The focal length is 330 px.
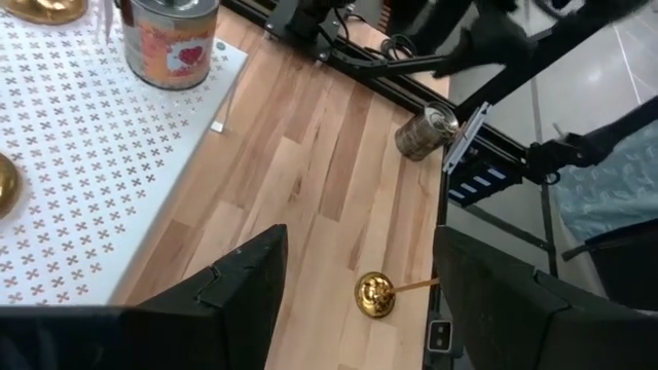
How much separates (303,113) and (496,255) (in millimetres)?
534

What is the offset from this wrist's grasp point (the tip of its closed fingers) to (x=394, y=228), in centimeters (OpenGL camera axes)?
(9.8, -5.0, -46.2)

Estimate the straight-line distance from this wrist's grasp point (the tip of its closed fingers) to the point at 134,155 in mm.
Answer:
257

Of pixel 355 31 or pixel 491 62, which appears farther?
pixel 355 31

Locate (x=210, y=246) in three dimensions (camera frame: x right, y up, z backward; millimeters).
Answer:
(-158, -76, -434)

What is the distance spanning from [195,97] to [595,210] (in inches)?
117.58

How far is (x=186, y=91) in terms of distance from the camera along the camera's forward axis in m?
0.330

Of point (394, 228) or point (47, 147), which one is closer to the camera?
point (47, 147)

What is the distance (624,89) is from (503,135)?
10.259 feet

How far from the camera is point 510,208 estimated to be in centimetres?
212.7

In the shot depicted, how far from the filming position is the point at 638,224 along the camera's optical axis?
2166 mm

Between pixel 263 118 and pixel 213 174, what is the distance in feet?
0.434

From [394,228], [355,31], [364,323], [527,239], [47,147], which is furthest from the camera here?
[527,239]

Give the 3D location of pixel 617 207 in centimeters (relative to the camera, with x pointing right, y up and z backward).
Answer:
(202.0, -13.4, -232.4)

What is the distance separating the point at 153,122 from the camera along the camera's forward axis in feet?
0.998

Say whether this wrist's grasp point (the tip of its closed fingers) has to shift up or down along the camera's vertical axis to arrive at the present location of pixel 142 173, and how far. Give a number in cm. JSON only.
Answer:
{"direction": "up", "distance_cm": 3.2}

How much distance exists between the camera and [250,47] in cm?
59.4

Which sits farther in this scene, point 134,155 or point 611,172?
point 611,172

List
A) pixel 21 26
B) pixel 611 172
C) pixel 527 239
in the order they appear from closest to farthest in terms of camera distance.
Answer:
1. pixel 21 26
2. pixel 527 239
3. pixel 611 172

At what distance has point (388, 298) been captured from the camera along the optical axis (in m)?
0.504

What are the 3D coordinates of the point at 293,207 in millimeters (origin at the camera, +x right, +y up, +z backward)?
(-57, -29, -507)

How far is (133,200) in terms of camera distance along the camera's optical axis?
10.72 inches

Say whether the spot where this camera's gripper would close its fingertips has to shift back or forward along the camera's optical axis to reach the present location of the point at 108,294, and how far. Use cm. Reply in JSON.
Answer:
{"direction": "forward", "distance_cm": 13.1}

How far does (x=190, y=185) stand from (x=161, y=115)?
16.1cm

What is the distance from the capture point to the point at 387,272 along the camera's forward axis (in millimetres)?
531

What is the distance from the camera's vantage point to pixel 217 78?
35.2cm

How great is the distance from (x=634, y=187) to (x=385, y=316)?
2699 millimetres
